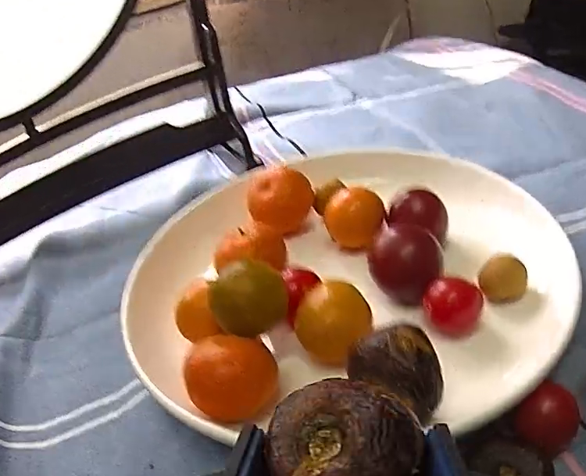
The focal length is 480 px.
How far does the surface at (45,419) sit from the surface at (124,396)? (in cm) Round it.
Answer: 5 cm
How far does the surface at (323,125) sit from the surface at (263,69)? (in cm) Round it.
Answer: 69 cm
How far does the surface at (545,193) sit from the surface at (224,391)? (in cm) Round it.
Answer: 29 cm
Let me know the depth of the surface at (545,193). (in cm) Round it.
Answer: 34 cm
checking depth order, the surface at (216,23) or the surface at (323,125) nearer the camera?
Answer: the surface at (323,125)
How far does the camera sit from the surface at (124,396)? (in cm) Round it.
Answer: 25 cm
Report the depth value at the surface at (224,391). (in cm) Round it.
Answer: 19 cm
Let me know how far beyond the surface at (45,419) the surface at (263,69) sits along the viewing direction. (in cm) Round it.
Answer: 89 cm
